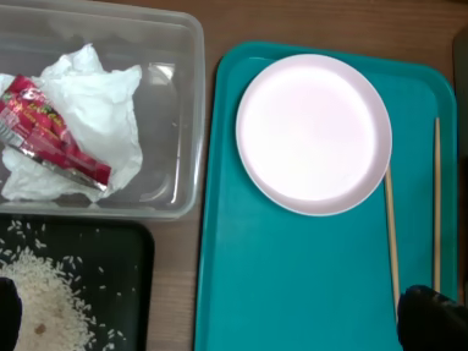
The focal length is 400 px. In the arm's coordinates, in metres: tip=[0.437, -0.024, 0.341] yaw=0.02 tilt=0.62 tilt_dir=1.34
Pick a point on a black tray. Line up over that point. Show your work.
Black tray: at (110, 243)
Going straight down, the gripper lands at: (154, 235)
Gap right in the picture ≈ -0.047 m
Gap up in the picture ≈ -0.009 m
Picture right, in the arm's axes = (cos(yaw), sin(yaw)) = (cos(0.02), sin(0.02)) = (1.000, 0.020)
Picture up, in the arm's axes = (-sin(yaw), cos(yaw)) = (-0.020, 1.000)
Move = gap right × picture right + gap up × picture up = -0.047 × (1.000, 0.020) + (-0.009) × (-0.020, 1.000) = (-0.047, -0.010) m
Target = tip + move = (0.437, -0.024) + (-0.047, -0.010) = (0.390, -0.034) m
Distance to move = √((-0.047)² + (-0.010)²) = 0.048 m
Already lined up (within 0.02 m)? 0.048 ≥ 0.02, so no
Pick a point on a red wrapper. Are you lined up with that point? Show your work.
Red wrapper: at (21, 118)
Going straight down, the gripper lands at: (154, 235)
Gap right in the picture ≈ -0.132 m
Gap up in the picture ≈ 0.113 m
Picture right, in the arm's axes = (cos(yaw), sin(yaw)) = (cos(0.02), sin(0.02)) = (1.000, 0.020)
Picture up, in the arm's axes = (-sin(yaw), cos(yaw)) = (-0.020, 1.000)
Move = gap right × picture right + gap up × picture up = -0.132 × (1.000, 0.020) + 0.113 × (-0.020, 1.000) = (-0.134, 0.110) m
Target = tip + move = (0.437, -0.024) + (-0.134, 0.110) = (0.303, 0.086) m
Distance to move = √((-0.134)² + 0.110²) = 0.173 m
Lined up (within 0.02 m)? 0.173 ≥ 0.02, so no
